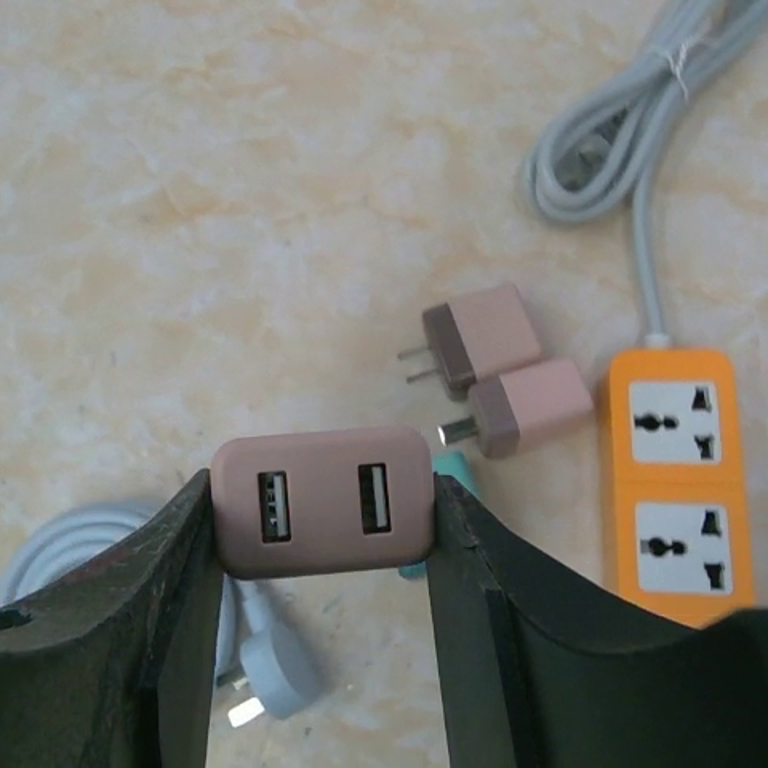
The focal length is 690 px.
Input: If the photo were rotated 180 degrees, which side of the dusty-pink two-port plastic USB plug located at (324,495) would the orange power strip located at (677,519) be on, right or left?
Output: left
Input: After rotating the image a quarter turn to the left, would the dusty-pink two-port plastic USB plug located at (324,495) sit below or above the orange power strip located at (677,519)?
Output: below
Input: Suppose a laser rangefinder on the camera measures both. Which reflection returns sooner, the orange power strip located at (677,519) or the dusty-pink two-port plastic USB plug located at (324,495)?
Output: the dusty-pink two-port plastic USB plug
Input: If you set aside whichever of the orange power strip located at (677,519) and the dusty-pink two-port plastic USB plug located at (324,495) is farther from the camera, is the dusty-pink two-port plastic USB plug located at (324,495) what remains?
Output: yes
